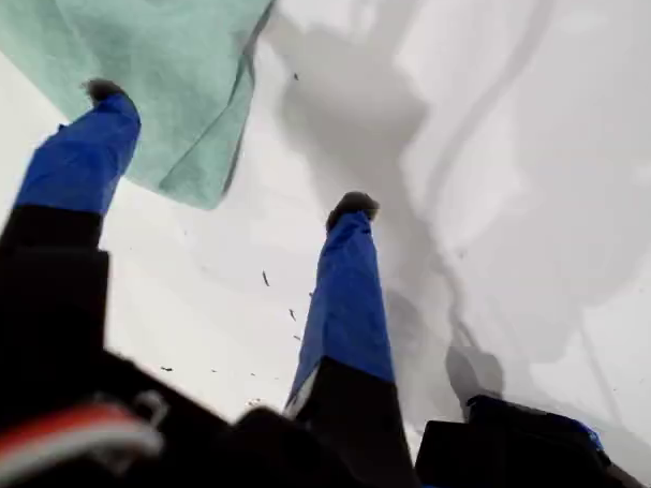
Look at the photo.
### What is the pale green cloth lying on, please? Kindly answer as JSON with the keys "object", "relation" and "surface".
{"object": "pale green cloth", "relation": "on", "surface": "white surface"}

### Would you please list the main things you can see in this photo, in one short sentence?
I can see gripper fingers wrapped in blue, a pale green cloth, a blurry red and white item, and small dark specks on a white surface.

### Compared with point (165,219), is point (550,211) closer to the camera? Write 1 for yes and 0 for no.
1

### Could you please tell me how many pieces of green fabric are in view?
There is one piece of green fabric in view.

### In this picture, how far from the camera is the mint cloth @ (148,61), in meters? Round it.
Approx. 0.32 m.

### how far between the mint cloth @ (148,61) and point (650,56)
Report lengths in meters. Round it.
Approx. 0.27 m.

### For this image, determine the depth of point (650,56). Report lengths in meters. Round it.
Approx. 0.25 m.

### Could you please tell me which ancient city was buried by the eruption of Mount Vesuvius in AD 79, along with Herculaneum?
Pompeii

